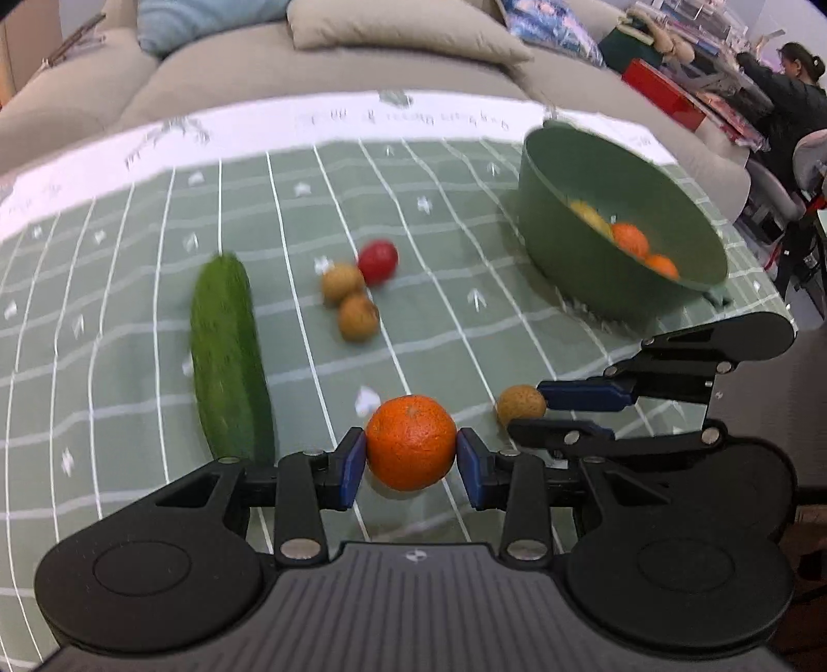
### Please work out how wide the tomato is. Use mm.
27 millimeters

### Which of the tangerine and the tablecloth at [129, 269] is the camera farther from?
The tablecloth

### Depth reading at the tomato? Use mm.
239 millimeters

